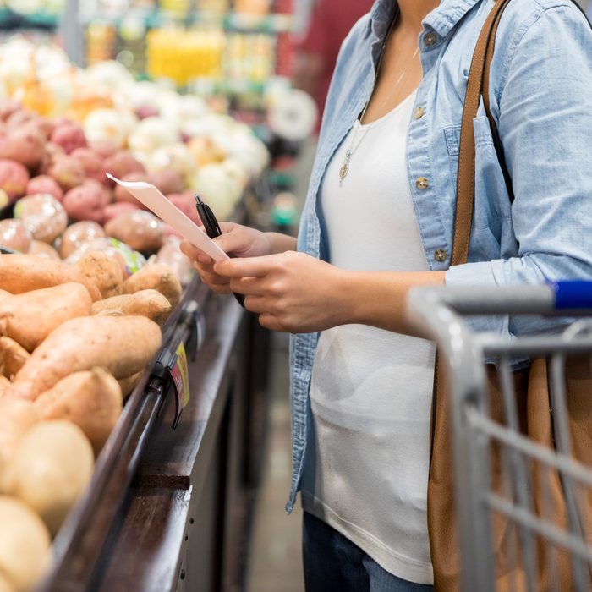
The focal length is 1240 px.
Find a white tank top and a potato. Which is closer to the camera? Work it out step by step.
White tank top: at (373, 367), depth: about 134.8 cm
Potato: at (89, 352), depth: about 114.2 cm
Compare the depths: 114.2 < 134.8
Closer: potato
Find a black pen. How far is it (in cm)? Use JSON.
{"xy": [212, 230], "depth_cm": 135.4}
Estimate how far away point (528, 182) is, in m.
1.192
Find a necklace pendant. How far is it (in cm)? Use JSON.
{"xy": [344, 168], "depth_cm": 138.1}
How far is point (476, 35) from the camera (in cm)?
127.1
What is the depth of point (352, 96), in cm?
146.7
